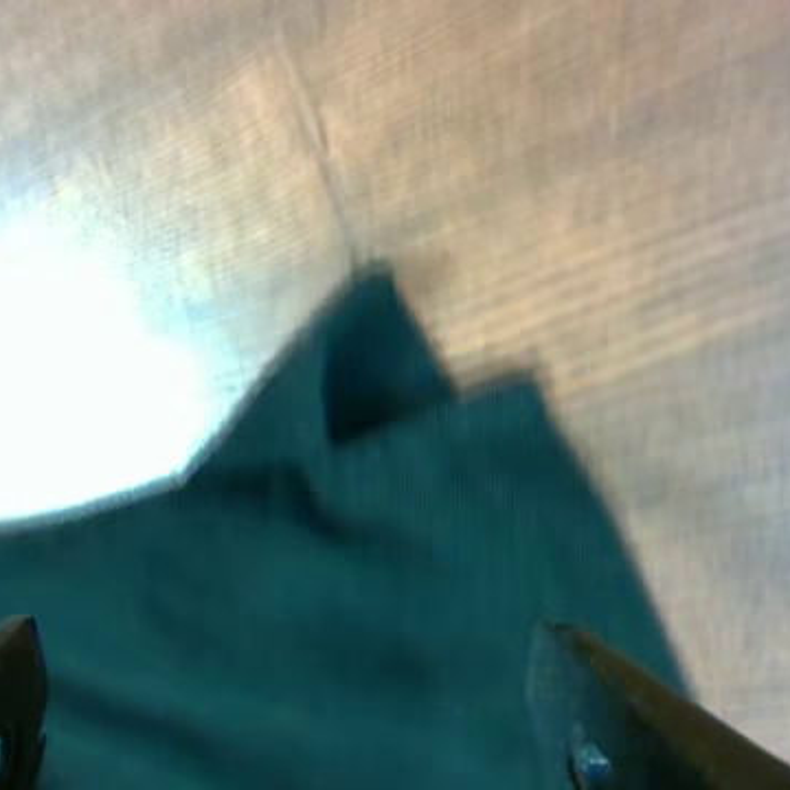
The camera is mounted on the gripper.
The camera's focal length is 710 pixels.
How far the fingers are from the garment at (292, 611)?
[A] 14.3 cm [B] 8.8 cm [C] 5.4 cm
B
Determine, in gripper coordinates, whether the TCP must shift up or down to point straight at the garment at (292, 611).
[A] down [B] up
A
